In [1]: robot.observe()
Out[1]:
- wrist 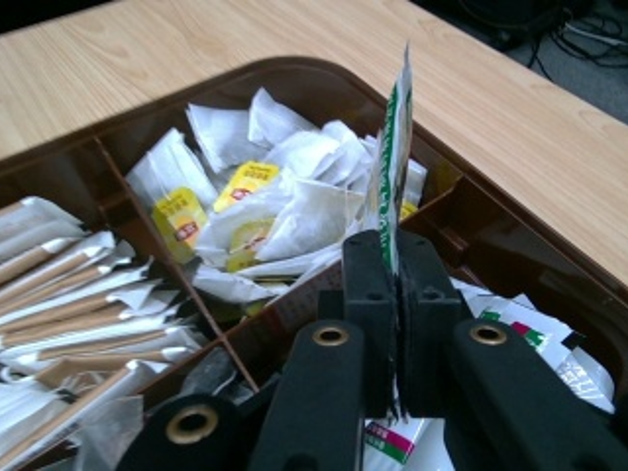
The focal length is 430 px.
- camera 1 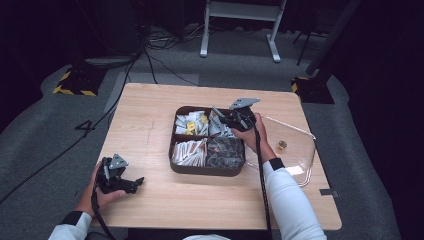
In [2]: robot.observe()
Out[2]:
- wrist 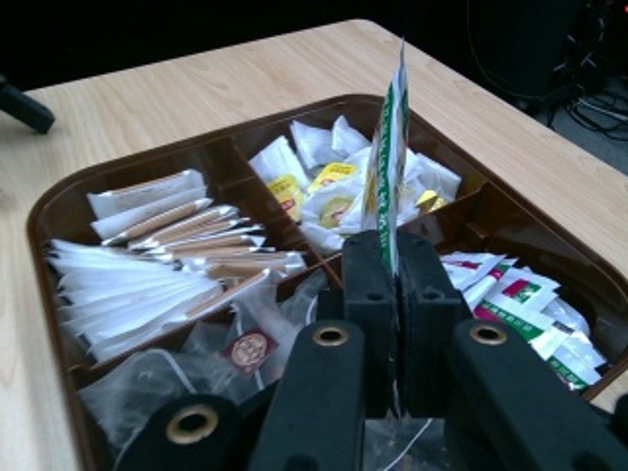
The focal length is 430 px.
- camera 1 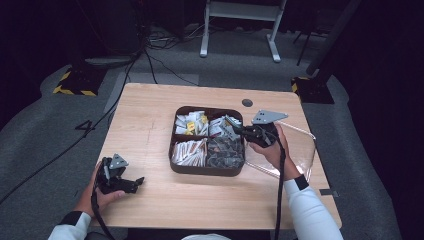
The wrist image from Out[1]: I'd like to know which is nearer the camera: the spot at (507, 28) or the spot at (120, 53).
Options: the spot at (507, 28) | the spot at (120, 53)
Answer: the spot at (120, 53)
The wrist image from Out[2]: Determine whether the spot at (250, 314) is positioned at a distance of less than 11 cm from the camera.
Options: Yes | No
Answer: No
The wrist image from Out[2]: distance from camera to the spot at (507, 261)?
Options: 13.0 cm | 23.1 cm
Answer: 23.1 cm
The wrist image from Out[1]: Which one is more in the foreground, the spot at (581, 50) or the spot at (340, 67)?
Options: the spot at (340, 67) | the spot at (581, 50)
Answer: the spot at (340, 67)
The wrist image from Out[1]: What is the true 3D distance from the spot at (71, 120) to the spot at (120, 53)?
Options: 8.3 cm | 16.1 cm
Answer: 8.3 cm
